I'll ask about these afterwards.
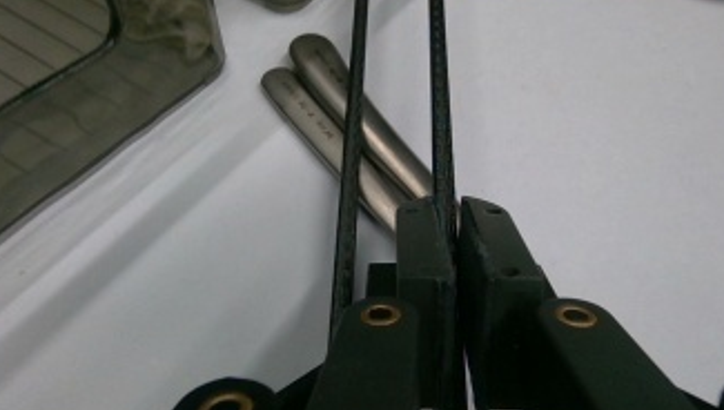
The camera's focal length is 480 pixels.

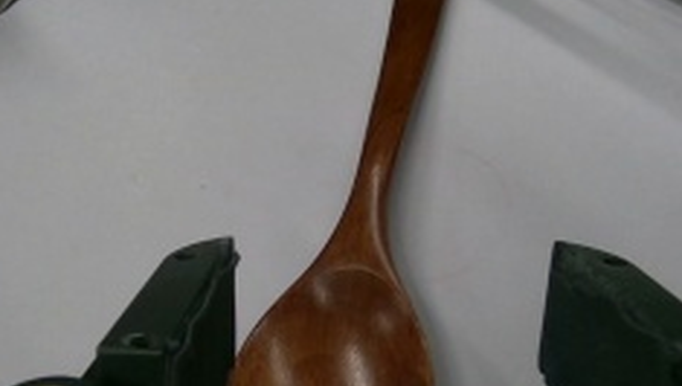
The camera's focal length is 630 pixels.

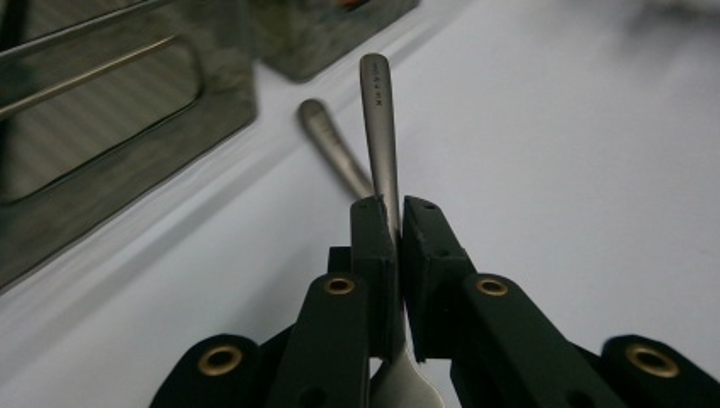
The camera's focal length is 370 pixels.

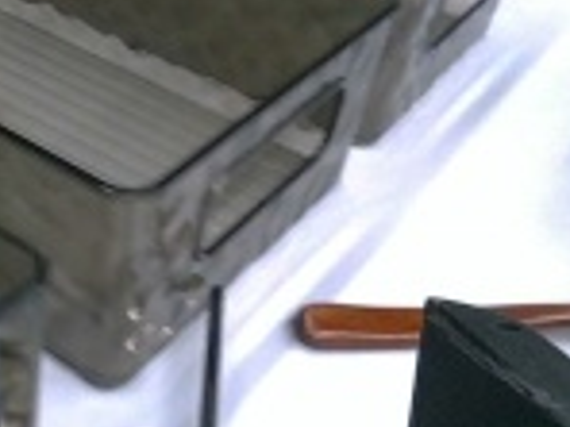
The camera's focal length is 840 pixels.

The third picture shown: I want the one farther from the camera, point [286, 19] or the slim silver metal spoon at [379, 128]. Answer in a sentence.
Point [286, 19] lies farther out.
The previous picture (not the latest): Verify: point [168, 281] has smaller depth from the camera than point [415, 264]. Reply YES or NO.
NO.
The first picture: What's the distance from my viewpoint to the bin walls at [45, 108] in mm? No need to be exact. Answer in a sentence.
The bin walls at [45, 108] sit about 124 millimetres away.
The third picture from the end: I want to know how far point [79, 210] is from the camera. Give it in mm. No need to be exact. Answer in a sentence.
Its depth is about 171 millimetres.
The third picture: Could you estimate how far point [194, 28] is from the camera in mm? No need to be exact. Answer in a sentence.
That's 141 millimetres.
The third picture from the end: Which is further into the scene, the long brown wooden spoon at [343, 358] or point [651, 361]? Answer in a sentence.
It would be the long brown wooden spoon at [343, 358].
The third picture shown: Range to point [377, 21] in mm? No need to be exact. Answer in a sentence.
The depth is 257 millimetres.
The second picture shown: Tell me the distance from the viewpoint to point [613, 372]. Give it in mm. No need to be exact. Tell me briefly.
78 millimetres or so.
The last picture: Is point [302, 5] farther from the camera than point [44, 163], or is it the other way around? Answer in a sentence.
Point [302, 5] lies farther out.
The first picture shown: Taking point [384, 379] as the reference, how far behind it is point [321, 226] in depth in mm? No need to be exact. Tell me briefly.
Close to 81 millimetres.
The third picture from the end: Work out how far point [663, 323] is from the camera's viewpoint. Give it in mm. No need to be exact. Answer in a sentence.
I'd estimate 72 millimetres.
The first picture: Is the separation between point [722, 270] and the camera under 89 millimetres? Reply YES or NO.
NO.
